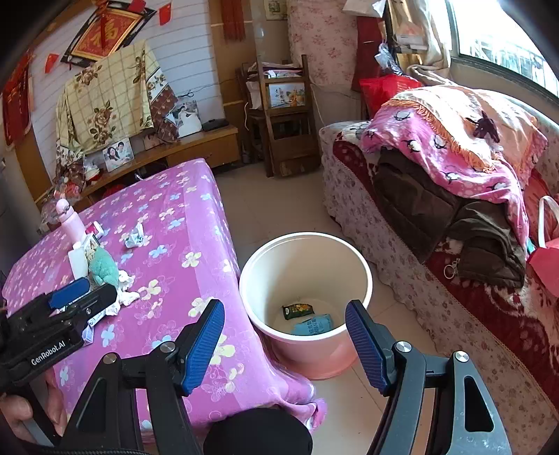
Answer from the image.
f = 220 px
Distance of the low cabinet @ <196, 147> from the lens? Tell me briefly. Roughly 51.5 inches.
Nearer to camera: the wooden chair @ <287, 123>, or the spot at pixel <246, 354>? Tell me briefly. The spot at pixel <246, 354> is nearer the lens.
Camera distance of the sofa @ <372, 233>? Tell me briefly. It's roughly 28.8 inches from the lens.
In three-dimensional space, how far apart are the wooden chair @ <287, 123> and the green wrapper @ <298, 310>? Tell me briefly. About 53.0 inches apart.
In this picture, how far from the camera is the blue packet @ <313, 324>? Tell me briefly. Around 22.6 inches.
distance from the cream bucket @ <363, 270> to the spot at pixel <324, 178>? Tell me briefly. That's roughly 27.7 inches.
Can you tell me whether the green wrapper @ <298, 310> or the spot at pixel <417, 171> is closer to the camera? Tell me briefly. The spot at pixel <417, 171> is closer to the camera.
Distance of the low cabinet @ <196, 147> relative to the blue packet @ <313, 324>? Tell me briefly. roughly 53.7 inches
